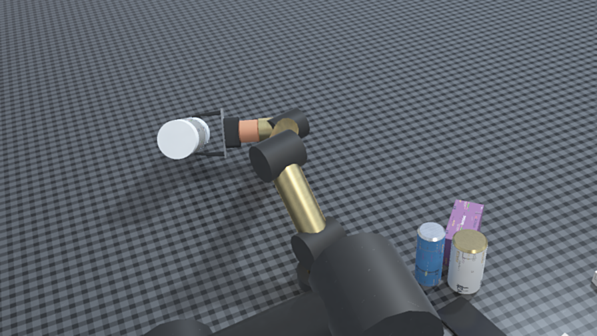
### Report the point-to-point distance between the bottle at (182, 137) and the can at (467, 261). Measure in feet.
Roughly 2.2 feet.

### Which is nearer in depth, the bottle at (182, 137) or the can at (467, 261)?
The can.

### What is the distance between the camera and the spot at (417, 114), in feet?
Roughly 5.7 feet.

### How far away does the spot at (488, 299) sit from the point where this was shot, in feet?
Roughly 4.0 feet.

### Relative to the spot at (207, 121), how far back does the spot at (378, 32) sit, in feet?
Roughly 1.3 feet.

### How far back from the lens is the spot at (404, 273), in feet?
Roughly 2.0 feet.

### Need to know the nearer one: the spot at (488, 335) or the spot at (314, 67).
The spot at (488, 335).

